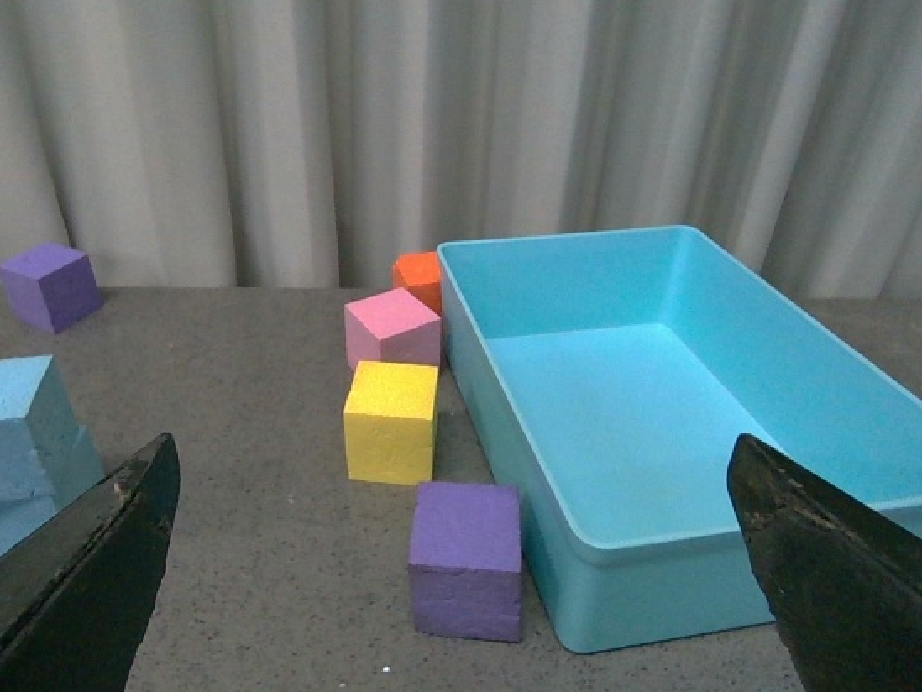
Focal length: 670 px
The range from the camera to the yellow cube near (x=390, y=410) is 425 millimeters.
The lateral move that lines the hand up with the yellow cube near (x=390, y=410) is 6 millimeters to the left.
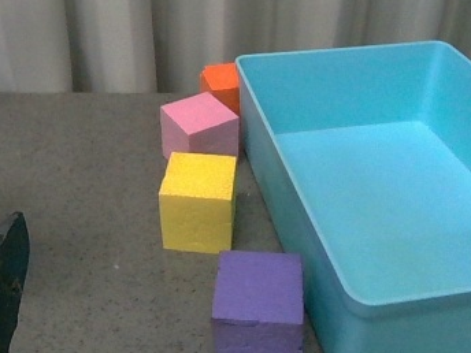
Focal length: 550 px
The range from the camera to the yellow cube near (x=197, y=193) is 423 millimeters.
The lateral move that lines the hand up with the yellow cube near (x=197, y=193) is 8 millimeters to the left.
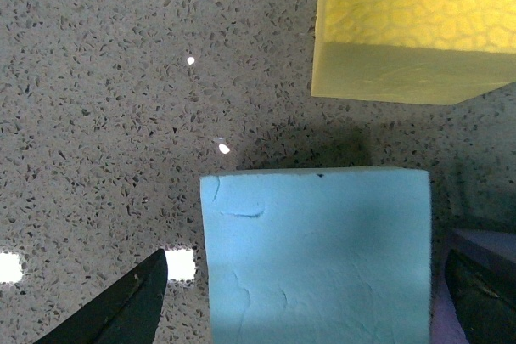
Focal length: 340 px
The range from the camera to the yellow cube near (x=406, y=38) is 68 millimeters.
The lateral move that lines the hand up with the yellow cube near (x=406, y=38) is 19 millimeters to the right.
